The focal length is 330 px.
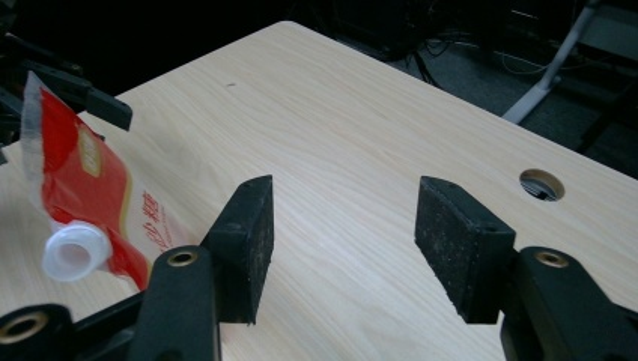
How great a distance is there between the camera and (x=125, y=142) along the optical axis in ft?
1.451

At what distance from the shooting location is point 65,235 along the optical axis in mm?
150

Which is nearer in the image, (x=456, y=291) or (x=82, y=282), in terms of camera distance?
(x=456, y=291)

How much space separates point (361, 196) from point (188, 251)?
1.051ft

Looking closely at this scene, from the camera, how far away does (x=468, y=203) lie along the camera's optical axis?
0.083 m

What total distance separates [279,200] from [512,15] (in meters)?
1.887

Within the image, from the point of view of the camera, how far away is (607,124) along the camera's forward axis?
37.41 inches

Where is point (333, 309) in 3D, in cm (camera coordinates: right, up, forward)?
(1.4, -11.9, 30.0)

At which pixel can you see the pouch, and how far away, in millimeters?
(83,173), 177 millimeters

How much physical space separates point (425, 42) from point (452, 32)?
0.231 meters

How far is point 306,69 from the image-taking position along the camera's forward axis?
543 mm

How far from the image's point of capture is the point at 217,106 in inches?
19.16

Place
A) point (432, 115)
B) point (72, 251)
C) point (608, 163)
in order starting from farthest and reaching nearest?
point (608, 163) → point (432, 115) → point (72, 251)

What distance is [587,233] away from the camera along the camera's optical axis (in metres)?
0.344

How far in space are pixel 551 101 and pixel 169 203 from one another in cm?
164.9

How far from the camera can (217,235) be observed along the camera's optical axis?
6.9 cm

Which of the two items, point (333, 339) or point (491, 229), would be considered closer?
point (491, 229)

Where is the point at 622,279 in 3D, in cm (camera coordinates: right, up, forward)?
(29.3, -9.5, 31.4)
